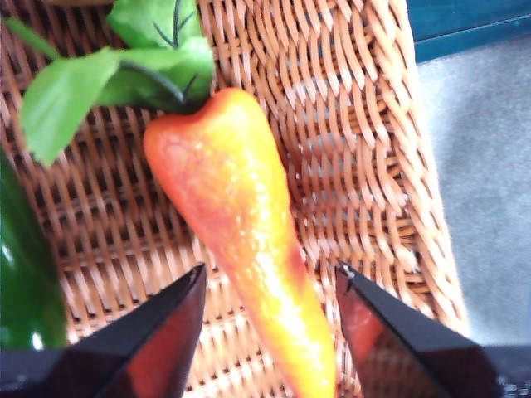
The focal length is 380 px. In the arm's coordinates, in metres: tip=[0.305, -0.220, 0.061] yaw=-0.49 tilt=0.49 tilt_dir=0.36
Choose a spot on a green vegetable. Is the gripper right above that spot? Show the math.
Green vegetable: at (26, 282)
Where the gripper would land: (239, 266)
Error right in the image: about -0.074 m
Error up in the image: about 0.006 m (measured parallel to the ground, though from here the point appears below the landing spot)
Image right, in the arm's axes = (cos(yaw), sin(yaw)) = (cos(-0.49), sin(-0.49)) = (0.882, -0.471)
Image up, in the arm's axes = (-sin(yaw), cos(yaw)) = (0.471, 0.882)
Move = error right * image right + error up * image up = -0.074 * (0.882, -0.471) + 0.006 * (0.471, 0.882) = (-0.062, 0.040) m
Target = tip + move = (0.305, -0.220) + (-0.062, 0.040) = (0.243, -0.180) m
Distance to move = sqrt((-0.062)^2 + 0.040^2) = 0.074 m
Lined up (within 0.02 m)? 0.074 >= 0.02, so no
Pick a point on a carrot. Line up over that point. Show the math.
Carrot: at (236, 224)
Where the gripper would land: (239, 266)
Error right in the image: about -0.012 m
Error up in the image: about 0.022 m
Image right, in the arm's axes = (cos(yaw), sin(yaw)) = (cos(-0.49), sin(-0.49)) = (0.882, -0.471)
Image up, in the arm's axes = (-sin(yaw), cos(yaw)) = (0.471, 0.882)
Move = error right * image right + error up * image up = -0.012 * (0.882, -0.471) + 0.022 * (0.471, 0.882) = (0.000, 0.025) m
Target = tip + move = (0.305, -0.220) + (0.000, 0.025) = (0.305, -0.195) m
Distance to move = sqrt(0.000^2 + 0.025^2) = 0.025 m
Lined up before the move (within 0.02 m)? 0.025 >= 0.02, so no
